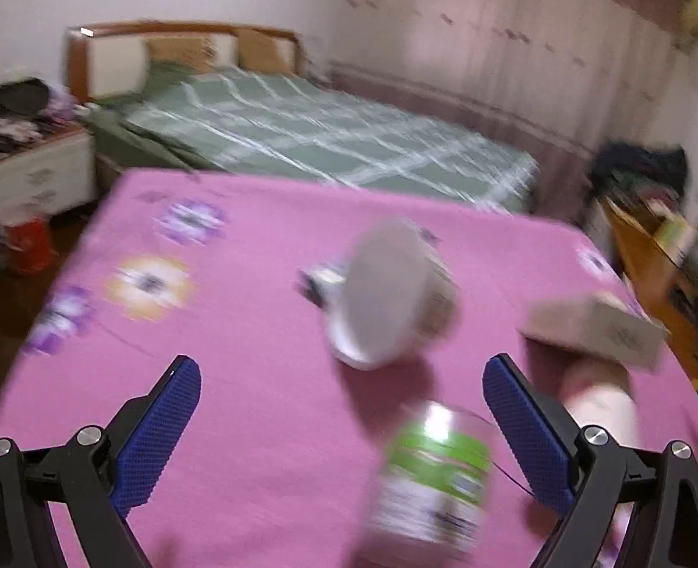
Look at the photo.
How far off is the pink bench at column 246, row 497 from whoever took this picture?
a. 7 cm
b. 14 cm
b. 14 cm
How far off is the green-labelled jar at column 430, row 479 from whoever took this picture?
a. 12 cm
b. 19 cm
c. 8 cm
d. 29 cm
a. 12 cm
Report the depth value at the point at column 118, row 256.
a. 36 cm
b. 25 cm
b. 25 cm
How much deeper does the point at column 243, row 542 sit in the image than the point at column 526, row 430?
a. 2 cm
b. 4 cm
c. 6 cm
d. 3 cm
b. 4 cm
Can you tell if the point at column 535, row 228 is more than 80 cm away from the camera?
a. Yes
b. No
b. No
Need to know the nearer one: the point at column 558, row 138 or the point at column 83, row 376.
a. the point at column 83, row 376
b. the point at column 558, row 138
a. the point at column 83, row 376
